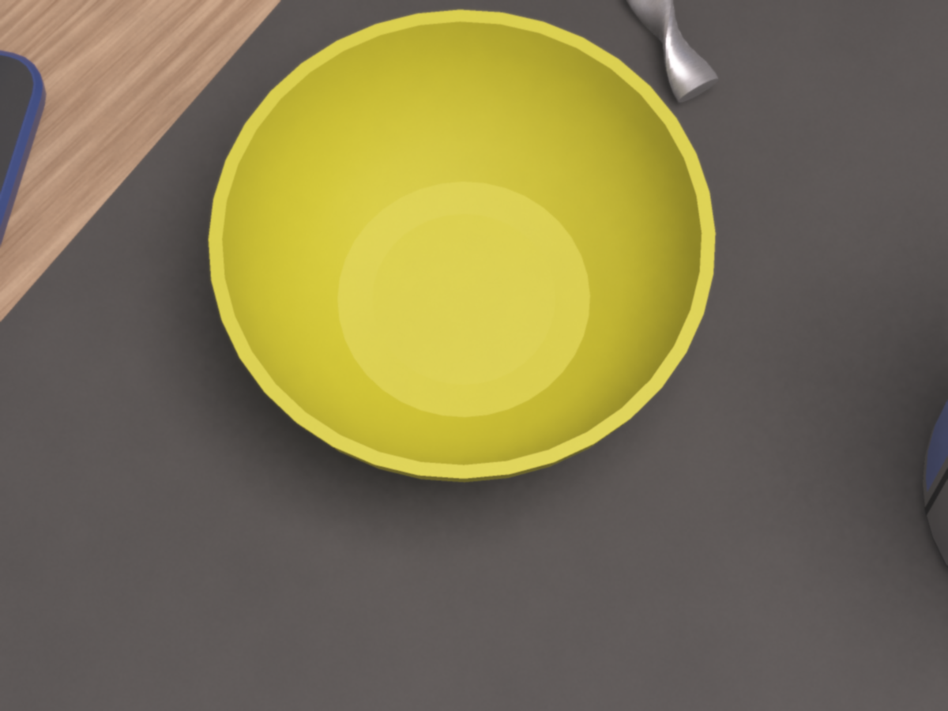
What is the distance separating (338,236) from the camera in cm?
59.8

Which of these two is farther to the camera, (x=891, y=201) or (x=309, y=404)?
(x=891, y=201)

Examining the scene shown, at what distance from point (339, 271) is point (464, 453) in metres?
0.059

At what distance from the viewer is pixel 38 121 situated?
0.614 m

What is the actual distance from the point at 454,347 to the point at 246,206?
60 mm

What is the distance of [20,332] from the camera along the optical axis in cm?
59.8

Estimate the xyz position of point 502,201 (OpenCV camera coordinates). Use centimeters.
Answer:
(0.7, -3.7, 60.4)

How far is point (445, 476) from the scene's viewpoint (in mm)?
541

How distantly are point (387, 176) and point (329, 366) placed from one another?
5.0cm

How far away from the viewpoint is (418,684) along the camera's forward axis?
56.9 centimetres

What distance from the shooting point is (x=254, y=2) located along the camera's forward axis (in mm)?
628

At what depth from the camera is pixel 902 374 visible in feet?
1.945

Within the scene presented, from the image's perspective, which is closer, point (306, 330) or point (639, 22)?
point (306, 330)

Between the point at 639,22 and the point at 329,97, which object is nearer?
the point at 329,97

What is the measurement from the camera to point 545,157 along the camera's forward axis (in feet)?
1.968

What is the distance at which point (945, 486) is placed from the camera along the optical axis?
55.3 cm

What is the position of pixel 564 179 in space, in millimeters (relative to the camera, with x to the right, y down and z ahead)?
(22, -42, 600)

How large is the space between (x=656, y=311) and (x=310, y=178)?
8.8 cm

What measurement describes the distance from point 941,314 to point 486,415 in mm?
111

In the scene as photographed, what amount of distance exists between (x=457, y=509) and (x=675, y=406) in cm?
5.7

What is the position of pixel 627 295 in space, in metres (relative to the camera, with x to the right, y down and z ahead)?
(0.036, -0.014, 0.587)
